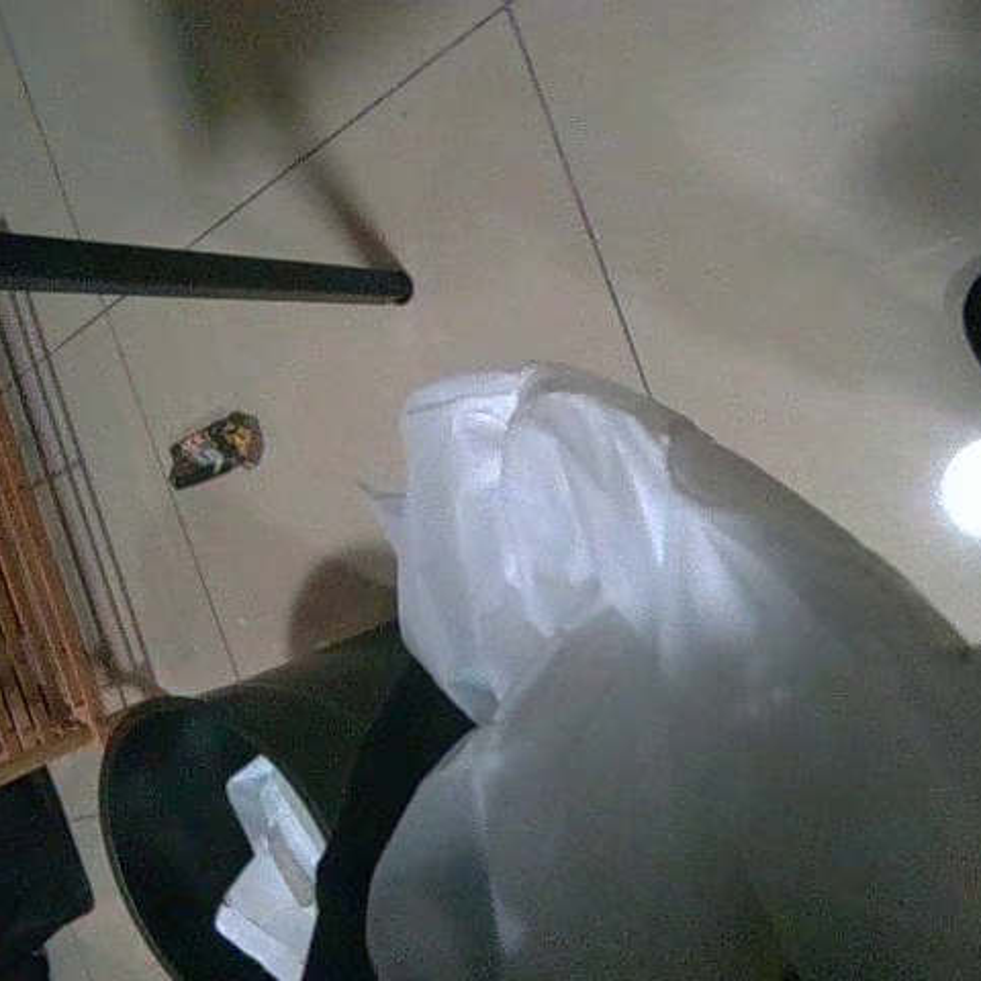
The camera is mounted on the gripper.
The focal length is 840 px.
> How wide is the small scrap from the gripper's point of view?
That'd be about 5.1 cm.
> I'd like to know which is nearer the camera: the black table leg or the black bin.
The nearer one is the black table leg.
